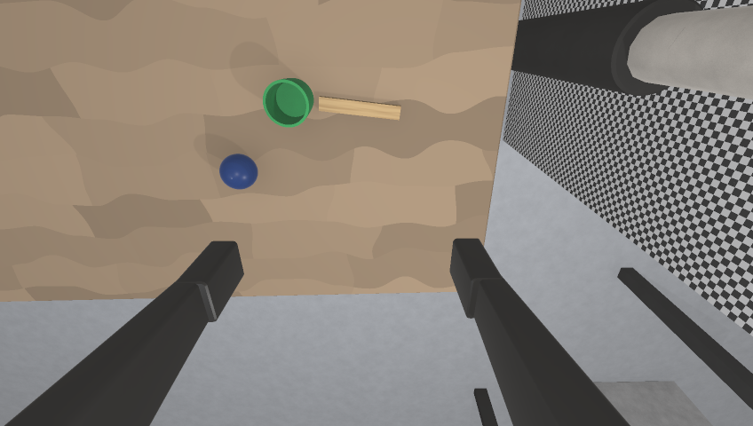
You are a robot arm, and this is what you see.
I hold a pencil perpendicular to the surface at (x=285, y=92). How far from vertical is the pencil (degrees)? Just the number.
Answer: 0
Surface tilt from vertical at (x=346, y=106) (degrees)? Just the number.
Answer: 90
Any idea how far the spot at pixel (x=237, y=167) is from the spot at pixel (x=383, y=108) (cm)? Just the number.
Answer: 17.9
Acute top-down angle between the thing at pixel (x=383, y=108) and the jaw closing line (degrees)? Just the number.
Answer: 7
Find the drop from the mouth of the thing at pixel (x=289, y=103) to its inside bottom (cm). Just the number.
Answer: 3.2
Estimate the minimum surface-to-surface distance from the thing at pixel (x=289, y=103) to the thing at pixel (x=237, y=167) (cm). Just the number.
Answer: 6.4
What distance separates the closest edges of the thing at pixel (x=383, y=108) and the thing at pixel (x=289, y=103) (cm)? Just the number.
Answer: 0.6
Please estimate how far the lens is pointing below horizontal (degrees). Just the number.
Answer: 62
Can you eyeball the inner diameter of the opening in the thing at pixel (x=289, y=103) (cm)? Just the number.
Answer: 4.2
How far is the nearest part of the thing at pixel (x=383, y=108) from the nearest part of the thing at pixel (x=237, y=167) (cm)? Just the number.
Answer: 10.0
